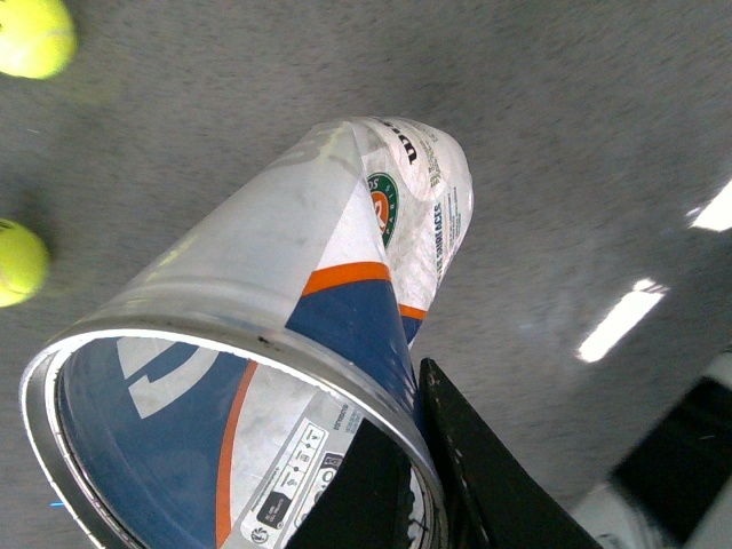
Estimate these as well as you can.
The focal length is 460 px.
(1) How far apart are the spot at (350, 204) and the can at (343, 253) in real space, point to point? (in centimetres) Roughly is fine.
Solution: I get 2 cm.
(2) How far is the spot at (379, 82) away from the spot at (114, 288)? (in centimetres) Roughly is fine.
Solution: It's about 26 cm.
(3) Is the can at (343, 253) more distant from the camera than 4 cm?
Solution: Yes
